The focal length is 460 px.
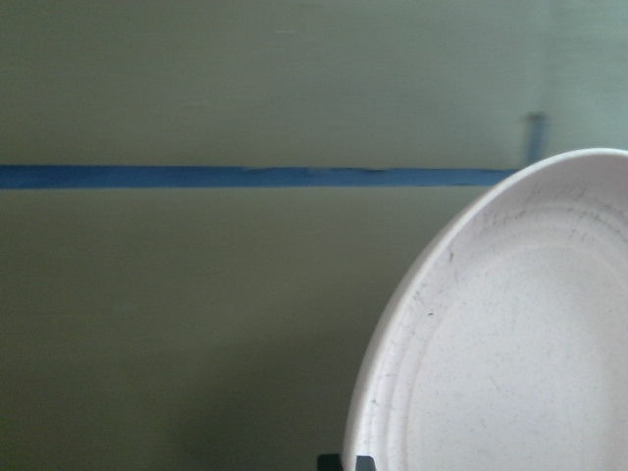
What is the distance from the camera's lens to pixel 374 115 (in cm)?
24.1

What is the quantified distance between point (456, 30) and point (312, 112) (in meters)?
0.097

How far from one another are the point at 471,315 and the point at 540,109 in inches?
6.02

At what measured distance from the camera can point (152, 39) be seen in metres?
0.203

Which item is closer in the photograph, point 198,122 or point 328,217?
point 198,122

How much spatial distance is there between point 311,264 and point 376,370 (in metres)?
0.081

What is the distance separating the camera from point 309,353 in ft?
0.785

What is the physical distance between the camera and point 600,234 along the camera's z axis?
0.213m

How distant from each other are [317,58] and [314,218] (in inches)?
3.16

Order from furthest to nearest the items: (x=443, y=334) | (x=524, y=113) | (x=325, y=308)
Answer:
(x=524, y=113)
(x=325, y=308)
(x=443, y=334)

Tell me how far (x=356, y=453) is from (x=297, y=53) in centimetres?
18.1

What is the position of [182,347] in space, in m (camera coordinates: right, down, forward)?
(-0.063, 0.053, 0.218)

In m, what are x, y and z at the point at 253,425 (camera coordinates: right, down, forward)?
(-0.030, 0.094, 0.228)

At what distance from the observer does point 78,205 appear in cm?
19.9

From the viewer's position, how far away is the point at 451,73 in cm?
25.4

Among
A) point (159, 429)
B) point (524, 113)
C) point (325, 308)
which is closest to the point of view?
point (159, 429)

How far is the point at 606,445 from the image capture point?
22.0 cm

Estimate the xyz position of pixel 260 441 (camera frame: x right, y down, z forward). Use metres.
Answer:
(-0.027, 0.103, 0.230)

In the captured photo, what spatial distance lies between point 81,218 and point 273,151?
3.64 inches

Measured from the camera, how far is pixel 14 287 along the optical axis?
19.4 centimetres

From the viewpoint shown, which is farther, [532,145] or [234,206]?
[532,145]

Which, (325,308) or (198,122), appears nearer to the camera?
(198,122)

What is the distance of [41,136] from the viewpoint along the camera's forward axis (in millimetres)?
193
